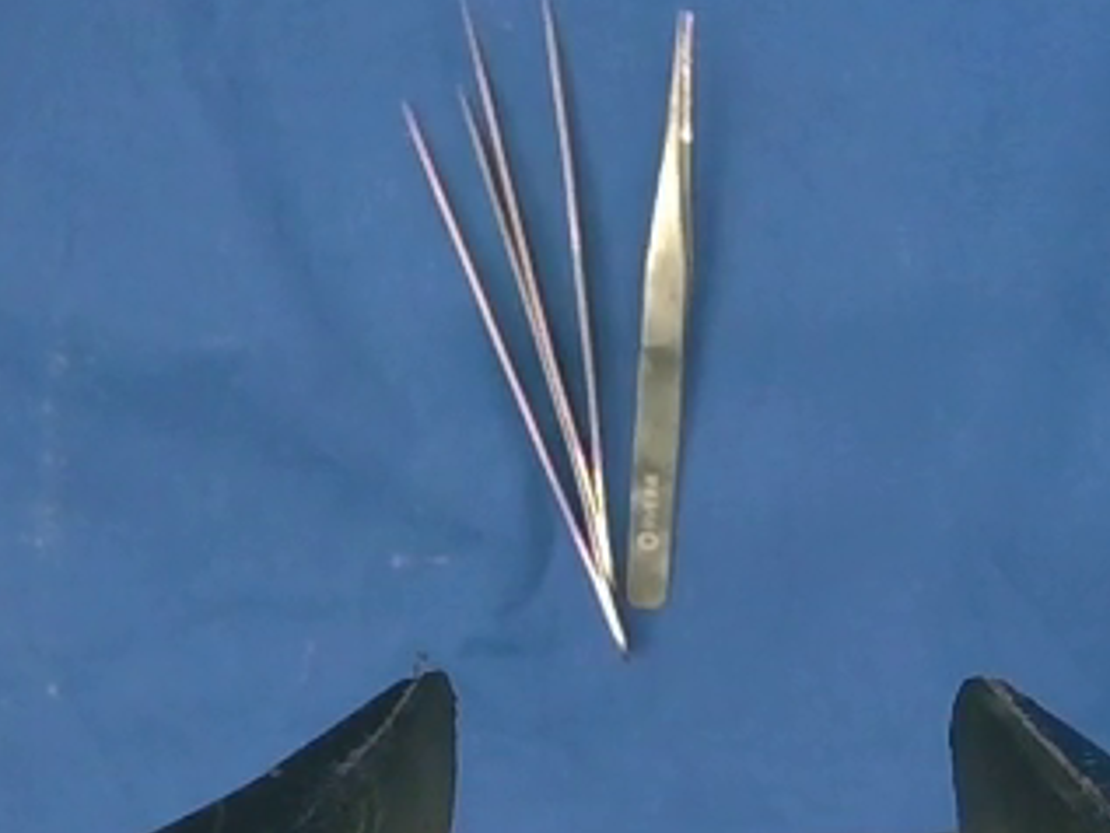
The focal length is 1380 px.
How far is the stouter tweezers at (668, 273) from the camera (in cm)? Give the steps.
Physical size ≈ 13.2 cm
Opposite edges: (645, 607), (687, 14)
Size in pixels = √((687 - 645)² + (607 - 14)²) = 594 px
Distance = focal length · physical size / size in pixels = 1380 · 13.2 / 594 = 30.7 cm
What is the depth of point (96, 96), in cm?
29.9
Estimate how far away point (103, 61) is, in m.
0.297
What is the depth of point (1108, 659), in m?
0.324
